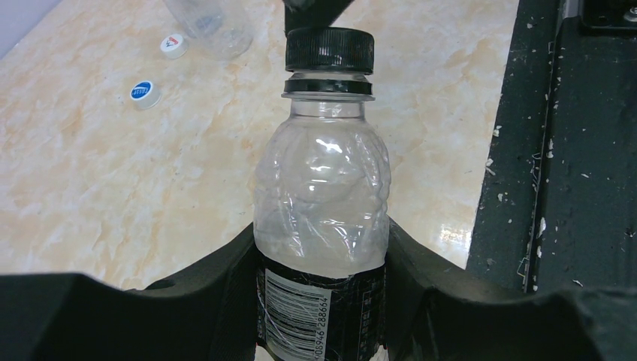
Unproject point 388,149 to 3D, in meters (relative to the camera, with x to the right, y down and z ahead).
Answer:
(0.054, -0.026, 0.273)

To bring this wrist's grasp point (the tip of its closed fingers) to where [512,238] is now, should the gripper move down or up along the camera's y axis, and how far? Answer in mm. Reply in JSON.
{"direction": "down", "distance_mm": 21}

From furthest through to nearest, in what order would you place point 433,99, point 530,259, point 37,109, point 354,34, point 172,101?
point 37,109
point 172,101
point 433,99
point 530,259
point 354,34

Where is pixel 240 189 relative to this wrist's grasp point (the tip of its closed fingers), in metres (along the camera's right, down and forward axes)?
(-0.074, -0.012, 0.139)

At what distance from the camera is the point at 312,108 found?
0.10 meters

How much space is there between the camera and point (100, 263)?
284mm

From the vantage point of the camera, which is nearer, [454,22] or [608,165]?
[608,165]

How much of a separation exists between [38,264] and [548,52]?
0.52 metres

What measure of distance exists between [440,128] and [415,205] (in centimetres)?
7.4

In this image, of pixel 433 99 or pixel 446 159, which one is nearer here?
pixel 446 159

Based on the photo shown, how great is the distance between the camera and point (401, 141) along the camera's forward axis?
0.900ft

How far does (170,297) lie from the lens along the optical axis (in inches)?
2.05

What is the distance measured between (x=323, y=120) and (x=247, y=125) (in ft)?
0.77

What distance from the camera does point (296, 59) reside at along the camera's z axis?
0.331 feet

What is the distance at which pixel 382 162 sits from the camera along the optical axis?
0.360 ft

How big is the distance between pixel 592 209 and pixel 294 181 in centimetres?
22.1

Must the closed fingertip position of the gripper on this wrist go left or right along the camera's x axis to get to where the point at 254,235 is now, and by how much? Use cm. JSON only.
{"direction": "left", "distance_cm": 2.5}

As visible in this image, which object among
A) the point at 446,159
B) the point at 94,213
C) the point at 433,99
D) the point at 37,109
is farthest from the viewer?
the point at 37,109

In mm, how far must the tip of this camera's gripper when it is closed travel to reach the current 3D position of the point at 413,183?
128

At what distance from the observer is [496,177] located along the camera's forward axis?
0.25 meters

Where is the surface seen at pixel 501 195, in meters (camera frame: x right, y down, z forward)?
(0.133, 0.011, 0.242)

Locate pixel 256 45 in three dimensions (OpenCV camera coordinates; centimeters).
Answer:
(-7.9, -15.8, 37.8)

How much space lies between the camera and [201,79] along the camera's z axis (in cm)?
37.1

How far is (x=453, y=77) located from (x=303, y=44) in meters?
0.24

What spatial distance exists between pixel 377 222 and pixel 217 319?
2.22 inches

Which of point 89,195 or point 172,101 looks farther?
point 172,101

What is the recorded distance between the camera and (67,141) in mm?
374
